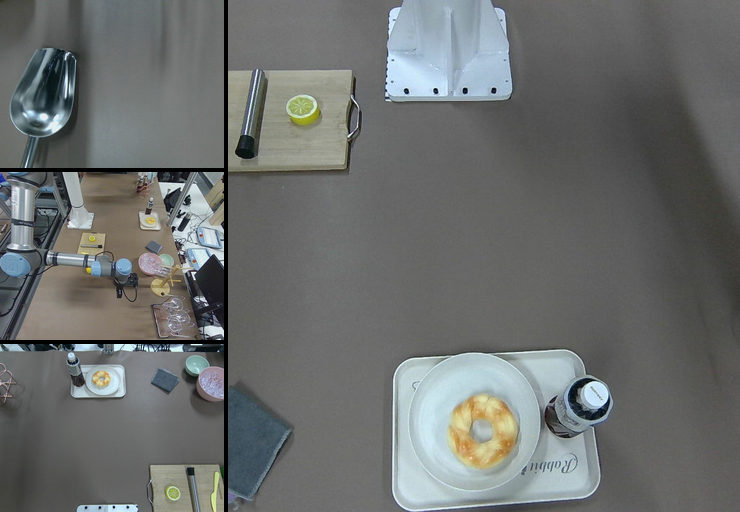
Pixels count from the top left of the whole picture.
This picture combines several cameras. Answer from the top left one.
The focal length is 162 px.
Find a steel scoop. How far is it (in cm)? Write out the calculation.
Position in the image: (42, 98)
Opposite edges: (10, 103), (71, 113)
Size in pixels = sqrt((71 - 10)**2 + (113 - 103)**2) = 62 px
Physical size ~ 9.6 cm
Depth = focal length * physical size / size in pixels = 162 * 9.6 / 62 = 25.1 cm
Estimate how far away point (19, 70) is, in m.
0.294
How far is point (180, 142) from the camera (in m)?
0.304
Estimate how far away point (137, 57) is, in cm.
29.2
